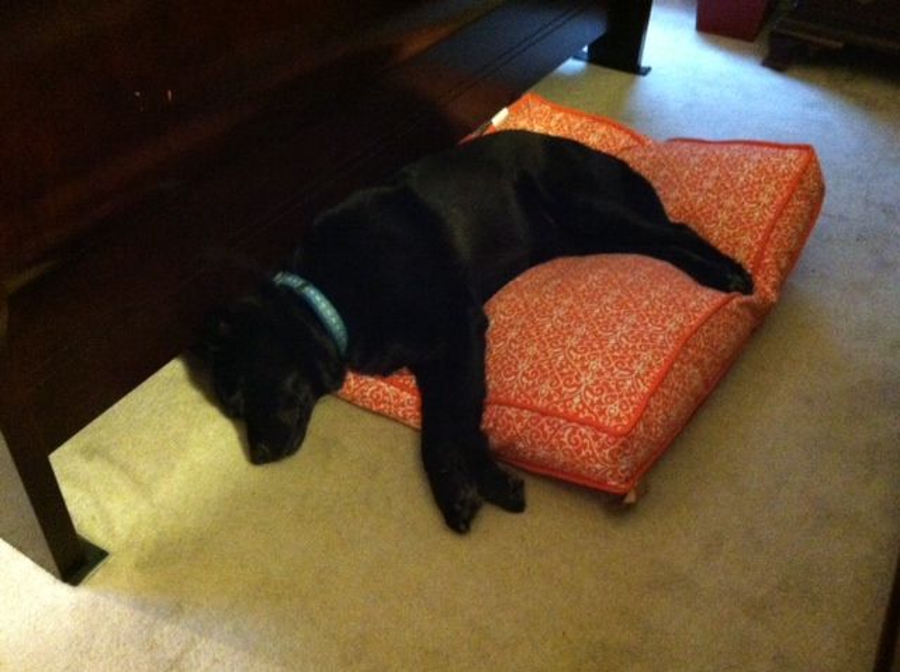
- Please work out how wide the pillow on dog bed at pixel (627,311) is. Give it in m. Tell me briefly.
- The pillow on dog bed at pixel (627,311): about 0.66 m.
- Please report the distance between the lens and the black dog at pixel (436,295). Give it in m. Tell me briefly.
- The black dog at pixel (436,295) sits about 2.18 m away.
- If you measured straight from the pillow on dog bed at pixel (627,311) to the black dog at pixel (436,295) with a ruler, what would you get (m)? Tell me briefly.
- About 0.30 m.
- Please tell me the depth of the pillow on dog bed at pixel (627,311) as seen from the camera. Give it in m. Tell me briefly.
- Roughly 2.16 m from the viewpoint.
